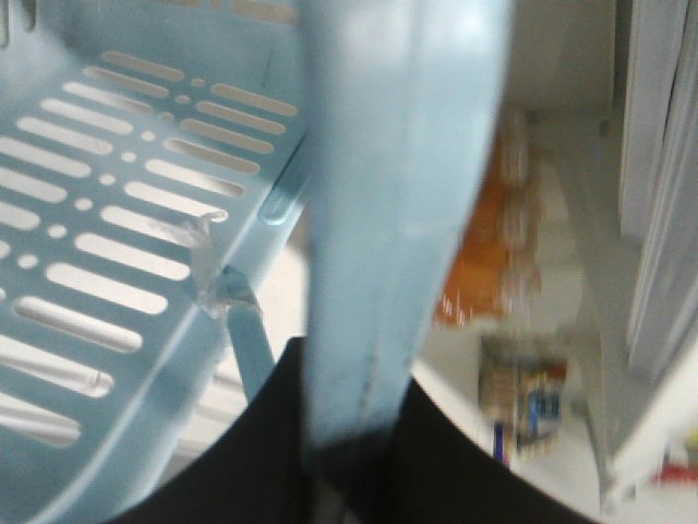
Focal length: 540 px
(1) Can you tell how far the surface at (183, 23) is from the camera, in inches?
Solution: 13in
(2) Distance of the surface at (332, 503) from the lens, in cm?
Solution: 8cm
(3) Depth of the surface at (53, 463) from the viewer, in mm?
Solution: 188mm
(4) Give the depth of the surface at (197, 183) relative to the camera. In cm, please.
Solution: 29cm
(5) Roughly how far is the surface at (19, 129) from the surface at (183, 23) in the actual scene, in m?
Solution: 0.11m
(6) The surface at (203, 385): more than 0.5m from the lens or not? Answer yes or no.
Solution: no
